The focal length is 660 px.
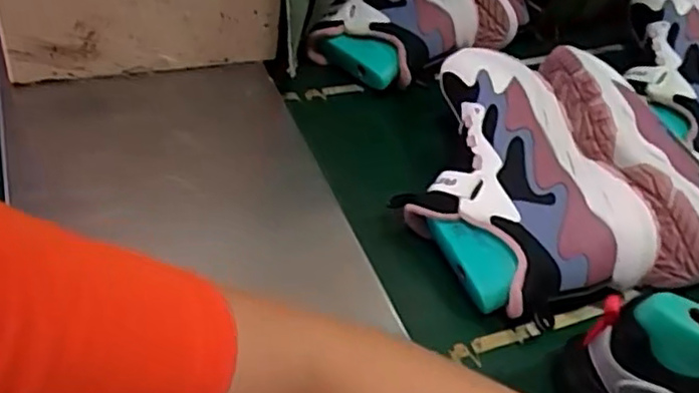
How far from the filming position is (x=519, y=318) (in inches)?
20.24

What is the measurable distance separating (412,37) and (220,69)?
198 millimetres

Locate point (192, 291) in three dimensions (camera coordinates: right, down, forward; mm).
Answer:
(-64, 38, 268)

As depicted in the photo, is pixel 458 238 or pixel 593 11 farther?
pixel 593 11

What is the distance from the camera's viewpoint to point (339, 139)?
684 mm

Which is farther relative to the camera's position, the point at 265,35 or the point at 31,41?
the point at 265,35

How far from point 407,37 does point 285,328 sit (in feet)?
1.48

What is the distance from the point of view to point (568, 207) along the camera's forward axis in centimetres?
50.6

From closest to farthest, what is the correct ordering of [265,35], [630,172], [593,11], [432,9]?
[630,172]
[265,35]
[432,9]
[593,11]

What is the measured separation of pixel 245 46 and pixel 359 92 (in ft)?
0.41

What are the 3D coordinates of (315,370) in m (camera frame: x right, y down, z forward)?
(-0.015, 0.077, 0.295)

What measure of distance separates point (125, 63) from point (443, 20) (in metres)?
0.33

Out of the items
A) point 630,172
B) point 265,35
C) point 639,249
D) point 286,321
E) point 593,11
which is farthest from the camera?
point 593,11

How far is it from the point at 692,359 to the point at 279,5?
1.456 feet

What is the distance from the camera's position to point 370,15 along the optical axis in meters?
0.69

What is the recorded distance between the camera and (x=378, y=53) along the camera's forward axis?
0.68 meters

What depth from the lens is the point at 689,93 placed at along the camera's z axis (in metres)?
0.68

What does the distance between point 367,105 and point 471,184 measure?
0.632 ft

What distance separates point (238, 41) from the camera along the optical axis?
62.6 cm

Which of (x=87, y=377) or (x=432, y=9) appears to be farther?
(x=432, y=9)

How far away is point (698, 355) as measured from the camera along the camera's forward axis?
1.342ft

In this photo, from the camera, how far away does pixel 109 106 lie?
1.948ft

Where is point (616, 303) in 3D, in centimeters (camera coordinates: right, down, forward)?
(17.2, 6.9, 42.9)
